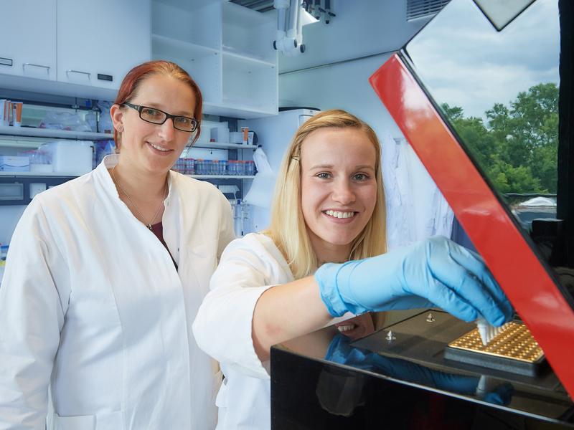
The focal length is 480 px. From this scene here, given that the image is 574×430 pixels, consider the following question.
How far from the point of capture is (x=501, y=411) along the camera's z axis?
1.55 ft

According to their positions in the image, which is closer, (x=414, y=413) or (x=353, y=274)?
(x=414, y=413)

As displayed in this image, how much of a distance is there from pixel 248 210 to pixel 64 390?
115 inches

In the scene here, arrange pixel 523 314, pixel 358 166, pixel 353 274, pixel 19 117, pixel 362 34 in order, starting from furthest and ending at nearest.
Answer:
pixel 362 34, pixel 19 117, pixel 358 166, pixel 353 274, pixel 523 314

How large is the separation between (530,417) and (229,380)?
65cm

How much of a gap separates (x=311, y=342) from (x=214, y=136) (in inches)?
132

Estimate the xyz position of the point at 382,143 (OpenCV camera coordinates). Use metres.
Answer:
(0.75, -0.56, 3.79)

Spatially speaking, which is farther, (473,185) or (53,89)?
(53,89)

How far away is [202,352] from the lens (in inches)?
54.1

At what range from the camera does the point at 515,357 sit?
56 centimetres

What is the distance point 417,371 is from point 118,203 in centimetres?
107

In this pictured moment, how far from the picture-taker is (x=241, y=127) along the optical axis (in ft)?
13.9

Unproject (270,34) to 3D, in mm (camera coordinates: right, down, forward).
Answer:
(-134, -1495, 4008)

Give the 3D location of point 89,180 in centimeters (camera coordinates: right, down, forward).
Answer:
(-57, -10, 140)

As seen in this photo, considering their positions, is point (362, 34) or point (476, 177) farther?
point (362, 34)

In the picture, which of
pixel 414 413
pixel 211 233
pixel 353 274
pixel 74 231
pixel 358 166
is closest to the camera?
pixel 414 413

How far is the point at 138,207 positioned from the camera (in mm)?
1462

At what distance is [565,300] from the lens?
430mm

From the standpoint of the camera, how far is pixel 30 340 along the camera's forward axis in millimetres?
1137

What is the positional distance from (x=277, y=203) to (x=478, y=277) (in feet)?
2.08

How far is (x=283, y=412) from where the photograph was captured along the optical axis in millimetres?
656

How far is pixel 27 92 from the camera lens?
2.84 metres

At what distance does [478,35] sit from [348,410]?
45 cm
